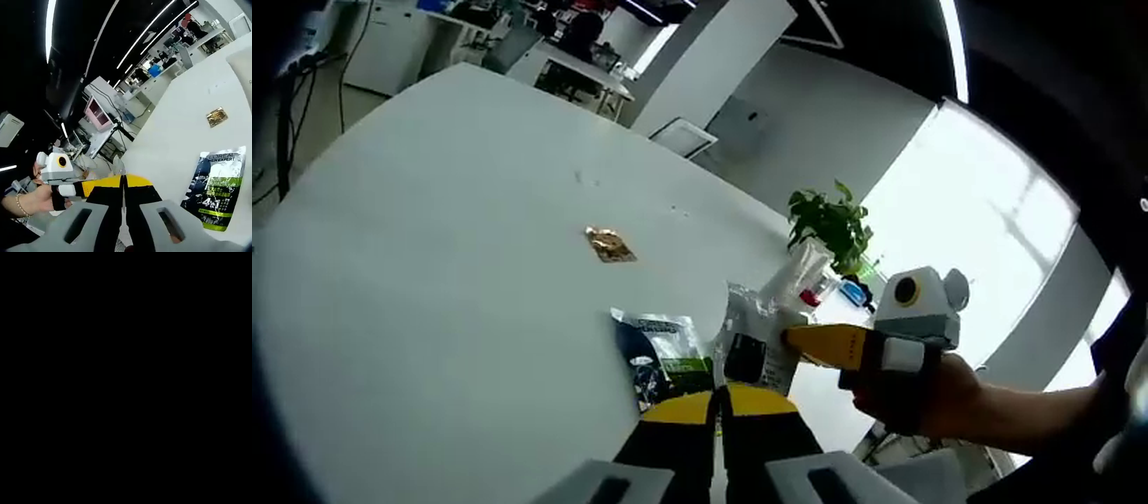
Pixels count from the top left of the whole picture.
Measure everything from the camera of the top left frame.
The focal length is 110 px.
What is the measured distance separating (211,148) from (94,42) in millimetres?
3537

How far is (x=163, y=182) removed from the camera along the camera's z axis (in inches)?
10.07

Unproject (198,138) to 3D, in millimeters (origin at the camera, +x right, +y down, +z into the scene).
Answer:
(205, 34, 264)

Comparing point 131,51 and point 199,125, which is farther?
point 131,51

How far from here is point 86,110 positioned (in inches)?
34.05

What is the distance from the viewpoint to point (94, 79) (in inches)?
172.28

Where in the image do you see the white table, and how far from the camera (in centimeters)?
(182, 120), 39.5 centimeters

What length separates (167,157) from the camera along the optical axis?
1.054 feet

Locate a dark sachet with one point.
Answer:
(213, 188)

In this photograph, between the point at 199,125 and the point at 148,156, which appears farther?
the point at 148,156

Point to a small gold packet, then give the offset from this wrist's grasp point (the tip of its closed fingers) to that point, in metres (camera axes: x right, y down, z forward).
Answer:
(217, 116), offset (0.260, -0.083, 0.118)

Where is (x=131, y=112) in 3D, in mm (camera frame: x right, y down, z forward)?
(176, -472, 3910)

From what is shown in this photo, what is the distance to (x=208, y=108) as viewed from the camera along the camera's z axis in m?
0.302

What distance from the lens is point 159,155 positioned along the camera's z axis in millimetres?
359

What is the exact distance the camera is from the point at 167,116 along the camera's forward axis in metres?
0.538

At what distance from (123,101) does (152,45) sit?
3.380 m

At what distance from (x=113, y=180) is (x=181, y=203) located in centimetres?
17.7

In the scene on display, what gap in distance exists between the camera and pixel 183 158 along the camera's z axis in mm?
264

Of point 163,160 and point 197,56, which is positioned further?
point 197,56

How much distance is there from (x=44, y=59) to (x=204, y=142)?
2785 mm
